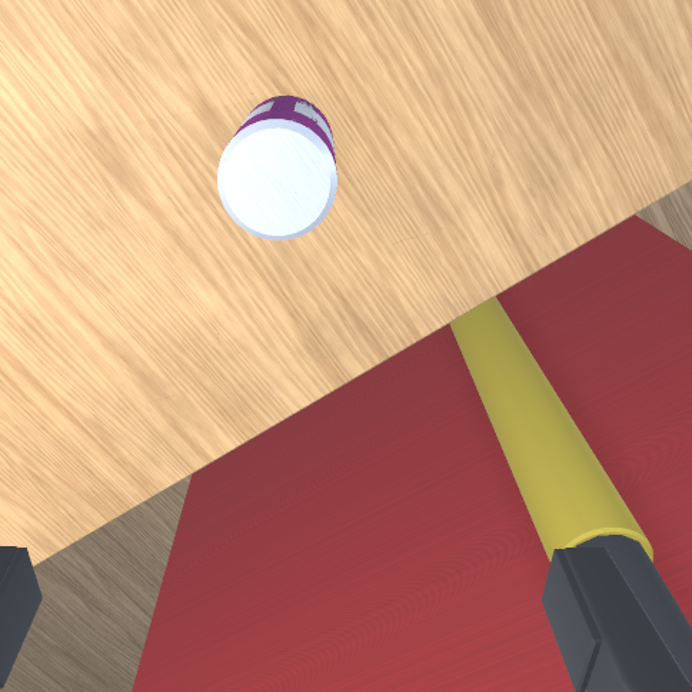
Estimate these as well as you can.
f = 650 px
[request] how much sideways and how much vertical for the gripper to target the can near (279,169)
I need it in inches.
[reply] left 0.5 inches, up 0.3 inches
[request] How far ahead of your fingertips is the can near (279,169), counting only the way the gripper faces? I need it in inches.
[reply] 10.6 inches
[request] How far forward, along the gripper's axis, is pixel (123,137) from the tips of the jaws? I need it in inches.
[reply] 15.4 inches
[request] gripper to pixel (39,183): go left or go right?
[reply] left
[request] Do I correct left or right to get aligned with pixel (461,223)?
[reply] right
